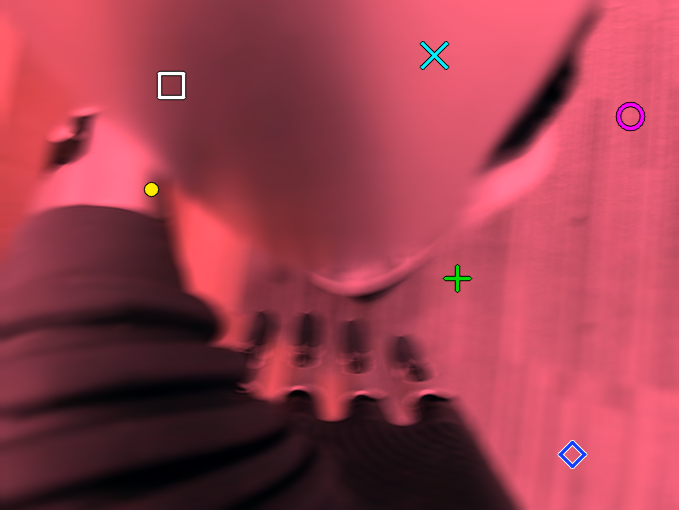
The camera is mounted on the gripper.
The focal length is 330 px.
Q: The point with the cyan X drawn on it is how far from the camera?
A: about 8.6 cm
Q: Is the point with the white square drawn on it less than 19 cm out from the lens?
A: yes
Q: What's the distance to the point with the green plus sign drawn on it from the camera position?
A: about 59.5 cm
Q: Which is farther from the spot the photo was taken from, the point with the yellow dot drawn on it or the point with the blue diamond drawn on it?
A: the point with the blue diamond drawn on it
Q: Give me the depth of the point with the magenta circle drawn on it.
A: about 52.9 cm
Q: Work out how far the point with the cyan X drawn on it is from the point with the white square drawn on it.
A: about 6.9 cm
